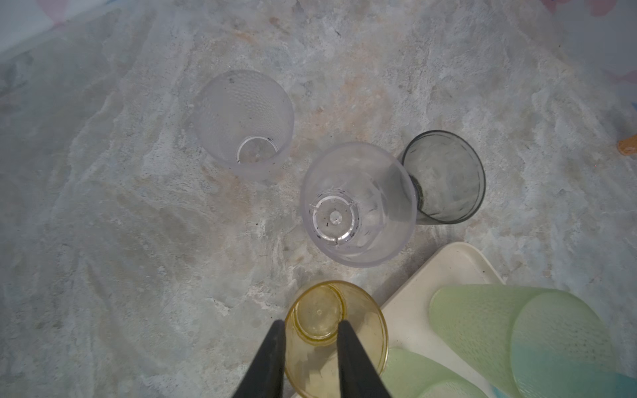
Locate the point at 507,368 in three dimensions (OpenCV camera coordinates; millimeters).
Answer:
(121, 96, 138)

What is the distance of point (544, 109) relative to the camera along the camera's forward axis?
1.005 feet

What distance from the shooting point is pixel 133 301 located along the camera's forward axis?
209 mm

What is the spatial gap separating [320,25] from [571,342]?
367 mm

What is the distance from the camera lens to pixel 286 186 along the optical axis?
246mm

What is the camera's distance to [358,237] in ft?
0.803

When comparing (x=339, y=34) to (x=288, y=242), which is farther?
(x=339, y=34)

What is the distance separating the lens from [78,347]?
197mm

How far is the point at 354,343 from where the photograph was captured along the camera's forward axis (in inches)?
3.06

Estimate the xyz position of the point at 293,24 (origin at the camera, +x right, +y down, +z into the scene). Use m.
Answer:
(-0.025, -0.212, 0.283)

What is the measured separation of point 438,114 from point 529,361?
0.247 m

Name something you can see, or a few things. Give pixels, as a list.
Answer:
- frosted glass [243, 120]
- amber glass [332, 331]
- clear glass [357, 206]

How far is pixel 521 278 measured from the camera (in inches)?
10.21

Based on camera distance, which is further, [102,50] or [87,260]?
[102,50]

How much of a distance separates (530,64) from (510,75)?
0.040 meters

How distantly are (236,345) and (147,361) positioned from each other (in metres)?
0.078

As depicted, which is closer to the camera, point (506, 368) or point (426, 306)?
point (506, 368)

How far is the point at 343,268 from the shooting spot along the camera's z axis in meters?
0.238
